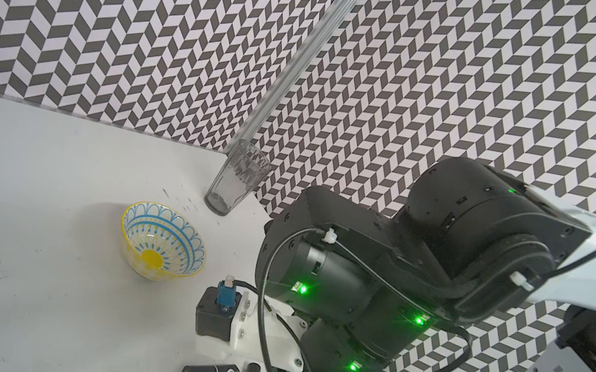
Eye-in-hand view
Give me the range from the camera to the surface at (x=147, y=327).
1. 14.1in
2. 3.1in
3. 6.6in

1

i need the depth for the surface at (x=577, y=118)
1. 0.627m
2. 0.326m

1

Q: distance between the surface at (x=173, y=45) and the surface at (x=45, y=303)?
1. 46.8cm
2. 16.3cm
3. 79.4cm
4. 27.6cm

1

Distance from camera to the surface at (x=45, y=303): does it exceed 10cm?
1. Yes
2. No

1

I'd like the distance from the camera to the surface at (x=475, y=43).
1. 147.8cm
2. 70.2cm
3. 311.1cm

2

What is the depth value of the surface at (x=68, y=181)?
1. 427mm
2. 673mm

1

